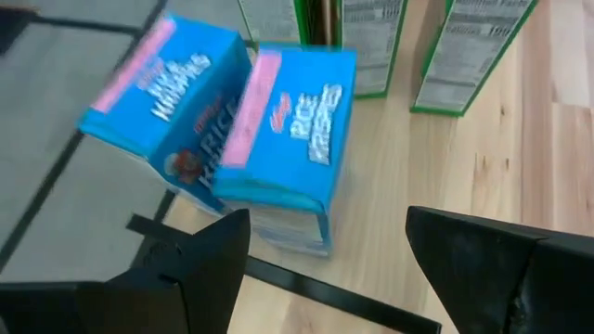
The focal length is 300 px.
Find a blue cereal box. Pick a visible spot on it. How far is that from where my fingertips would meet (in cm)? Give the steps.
Where the fingertips would meet: at (327, 222), depth ≈ 11.0 cm
Blue cereal box: at (161, 111), depth ≈ 12.7 cm
Ahead = object depth - fingertip depth = 12.7 - 11.0 = 1.7 cm
Right of the fingertips ≈ -6.9 cm
Down from the fingertips ≈ -4.4 cm
Total distance = sqrt(ahead^2 + right^2 + down^2) = sqrt(1.7^2 + (-6.9)^2 + (-4.4)^2) = 8.4 cm
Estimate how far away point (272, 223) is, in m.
0.14
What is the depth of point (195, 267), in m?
0.07
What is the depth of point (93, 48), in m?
1.76
